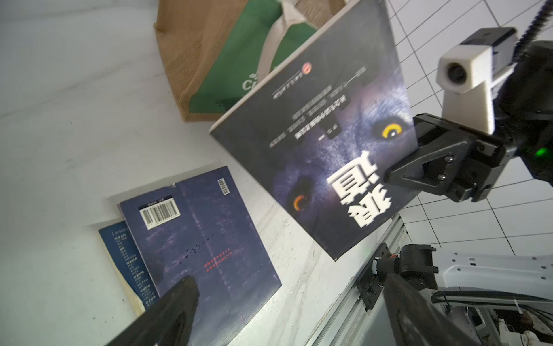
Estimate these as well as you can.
Pointing the fingers straight at the dark book near column 317, row 132 calls for a shift of 3cm to the right and 5cm up.
Measured from the fingertips, the navy book near column 189, row 221 is 22cm away.
The bag near column 219, row 40 lies ahead of the gripper tips, along the gripper axis, by 20cm.
The arm's lateral step to align the jaws with the navy blue paperback near column 116, row 236 is 19cm to the left.
Looking through the camera, the navy blue paperback near column 116, row 236 is about 22cm away.
Lining up the fingers on the bag near column 219, row 40 means moving them 7cm to the left and 12cm up.
To be level with the dark book near column 317, row 132, the gripper must still advance 9cm.
